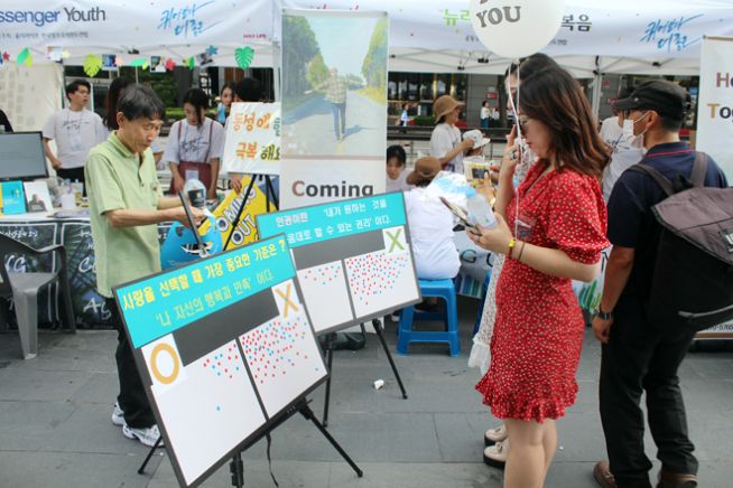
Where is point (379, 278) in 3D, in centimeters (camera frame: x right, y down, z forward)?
(7, 19, 357)

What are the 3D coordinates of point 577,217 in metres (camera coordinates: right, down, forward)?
(0.65, -0.08, 1.93)

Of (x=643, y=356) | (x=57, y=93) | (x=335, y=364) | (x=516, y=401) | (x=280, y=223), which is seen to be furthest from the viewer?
(x=57, y=93)

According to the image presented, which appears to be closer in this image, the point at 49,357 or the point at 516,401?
the point at 516,401

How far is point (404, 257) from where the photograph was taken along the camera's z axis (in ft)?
12.1

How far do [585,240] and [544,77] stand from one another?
0.53m

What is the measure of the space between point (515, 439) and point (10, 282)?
3542 millimetres

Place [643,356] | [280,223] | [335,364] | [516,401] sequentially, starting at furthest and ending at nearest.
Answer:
[335,364]
[280,223]
[643,356]
[516,401]

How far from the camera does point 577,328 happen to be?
2.13 m

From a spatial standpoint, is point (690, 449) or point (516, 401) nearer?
point (516, 401)

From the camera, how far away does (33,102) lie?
905 centimetres

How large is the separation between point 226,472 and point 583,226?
6.56 feet

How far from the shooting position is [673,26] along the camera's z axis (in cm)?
505

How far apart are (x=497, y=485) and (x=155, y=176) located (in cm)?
227

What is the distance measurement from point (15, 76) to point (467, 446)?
344 inches

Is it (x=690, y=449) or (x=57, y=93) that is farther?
(x=57, y=93)

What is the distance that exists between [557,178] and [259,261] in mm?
1151

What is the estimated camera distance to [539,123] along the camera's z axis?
2.02 metres

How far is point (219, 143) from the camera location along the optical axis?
6.33 metres

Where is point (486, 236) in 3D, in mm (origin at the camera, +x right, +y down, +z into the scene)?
(385, -23, 2004)

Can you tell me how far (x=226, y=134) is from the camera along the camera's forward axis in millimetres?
4738

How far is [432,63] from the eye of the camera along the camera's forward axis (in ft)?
30.0

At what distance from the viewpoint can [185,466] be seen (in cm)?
200
